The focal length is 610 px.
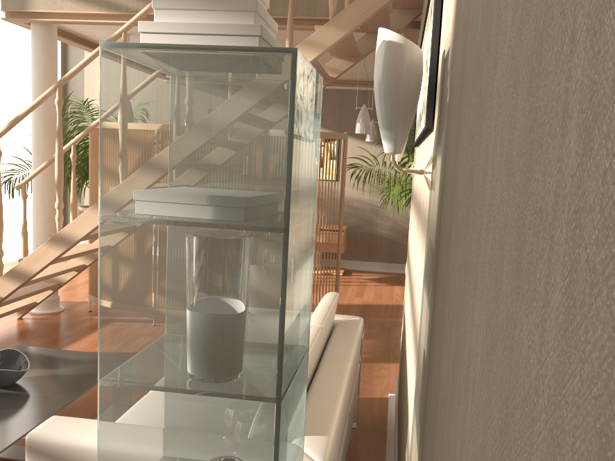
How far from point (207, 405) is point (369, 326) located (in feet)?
14.1

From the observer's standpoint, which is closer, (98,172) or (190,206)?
(190,206)

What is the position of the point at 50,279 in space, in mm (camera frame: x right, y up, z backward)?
(-2068, -398, -4996)

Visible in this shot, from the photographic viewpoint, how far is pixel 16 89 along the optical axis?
7.58 meters

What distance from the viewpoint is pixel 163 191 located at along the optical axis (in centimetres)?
113

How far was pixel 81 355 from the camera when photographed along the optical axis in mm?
3346

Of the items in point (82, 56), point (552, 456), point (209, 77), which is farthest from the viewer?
point (82, 56)

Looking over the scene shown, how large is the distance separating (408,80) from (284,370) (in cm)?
67

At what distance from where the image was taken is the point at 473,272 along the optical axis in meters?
0.62

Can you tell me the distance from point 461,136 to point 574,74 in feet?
1.81

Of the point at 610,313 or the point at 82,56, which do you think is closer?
the point at 610,313

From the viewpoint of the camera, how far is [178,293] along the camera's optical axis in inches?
45.0

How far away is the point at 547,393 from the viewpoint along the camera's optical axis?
0.30m

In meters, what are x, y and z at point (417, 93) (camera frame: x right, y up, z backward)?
(0.24, 0.30, -1.36)

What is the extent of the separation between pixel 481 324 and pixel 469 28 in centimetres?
47

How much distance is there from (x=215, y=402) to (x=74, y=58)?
27.7 ft

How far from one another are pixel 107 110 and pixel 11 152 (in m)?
7.23

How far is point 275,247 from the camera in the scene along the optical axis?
1.11m

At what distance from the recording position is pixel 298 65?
1.09 meters

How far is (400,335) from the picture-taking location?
513 centimetres

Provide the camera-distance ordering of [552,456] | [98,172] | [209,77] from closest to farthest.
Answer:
[552,456], [209,77], [98,172]

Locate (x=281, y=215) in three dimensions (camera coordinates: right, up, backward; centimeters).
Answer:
(-5, 3, -110)

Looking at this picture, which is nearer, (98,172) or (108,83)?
(108,83)
